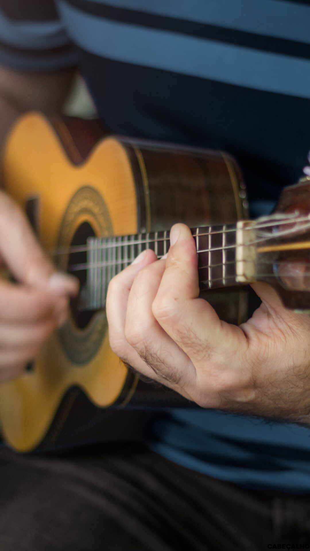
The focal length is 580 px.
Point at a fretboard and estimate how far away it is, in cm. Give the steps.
Location: (159, 243)
Edge pixels: (73, 269), (234, 248)
Size in the image = √((234 − 73)² + (269 − 248)²) = 162 px
True size ≈ 8.2 cm
Distance = focal length × true size / size in the image = 580 × 8.2 / 162 = 29.4 cm
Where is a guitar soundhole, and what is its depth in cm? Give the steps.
Location: (80, 274)
Edge pixels: (79, 328), (84, 222)
Size in the image = √((84 − 79)² + (328 − 222)²) = 106 px
True size ≈ 6.7 cm
Distance = focal length × true size / size in the image = 580 × 6.7 / 106 = 36.7 cm
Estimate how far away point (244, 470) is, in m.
0.376
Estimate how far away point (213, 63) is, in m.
0.360
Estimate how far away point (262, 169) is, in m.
0.381
